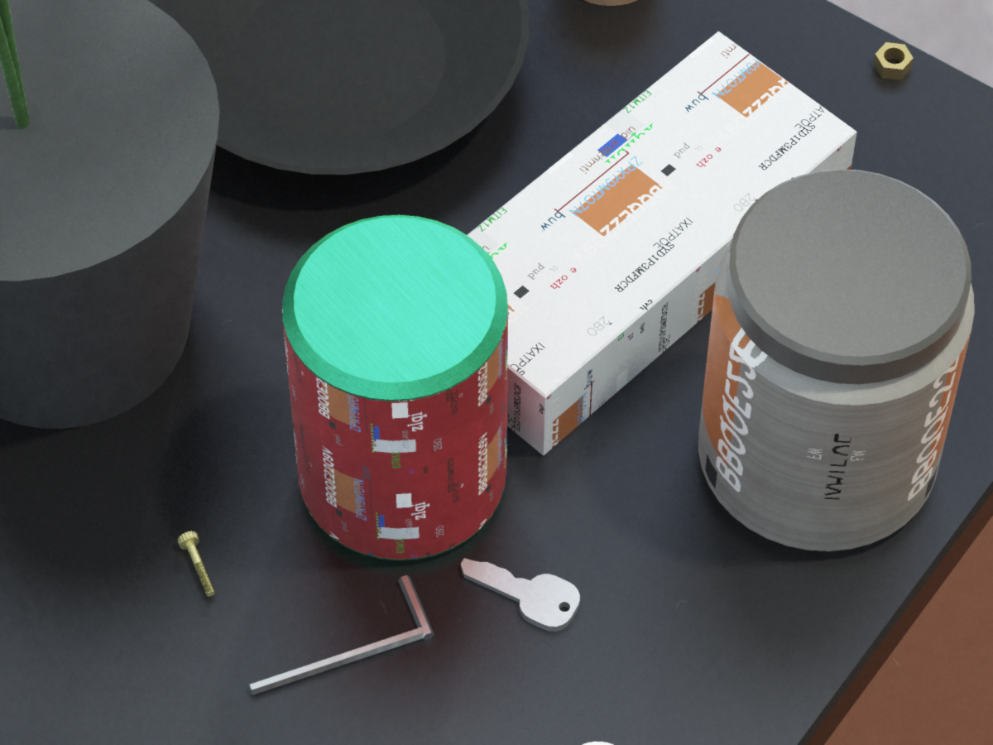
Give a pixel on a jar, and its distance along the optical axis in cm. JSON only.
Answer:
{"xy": [834, 358], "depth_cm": 94.4}

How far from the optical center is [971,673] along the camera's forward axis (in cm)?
184.2

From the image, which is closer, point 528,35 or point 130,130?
point 130,130

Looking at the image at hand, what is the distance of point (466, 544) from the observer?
1.04m

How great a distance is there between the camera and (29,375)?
3.369 feet

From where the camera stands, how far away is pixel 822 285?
3.147 feet

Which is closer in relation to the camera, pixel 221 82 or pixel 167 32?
pixel 167 32

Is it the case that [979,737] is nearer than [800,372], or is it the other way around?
[800,372]

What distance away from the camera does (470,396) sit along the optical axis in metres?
0.96

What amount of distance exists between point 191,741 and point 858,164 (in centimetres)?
34.5

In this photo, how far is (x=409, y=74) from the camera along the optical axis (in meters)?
1.16

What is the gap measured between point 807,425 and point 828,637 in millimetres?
91

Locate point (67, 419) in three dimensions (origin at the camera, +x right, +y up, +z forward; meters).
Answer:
(-0.154, -0.017, 1.062)

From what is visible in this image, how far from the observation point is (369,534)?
40.24 inches

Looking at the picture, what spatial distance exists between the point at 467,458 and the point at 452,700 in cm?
8.4

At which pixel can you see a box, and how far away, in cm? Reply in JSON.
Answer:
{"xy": [642, 228], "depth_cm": 107.1}

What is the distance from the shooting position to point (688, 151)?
1091 millimetres

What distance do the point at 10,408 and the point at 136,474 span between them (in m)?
0.05

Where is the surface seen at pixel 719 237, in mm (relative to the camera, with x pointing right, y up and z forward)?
(80, 49, 1069)
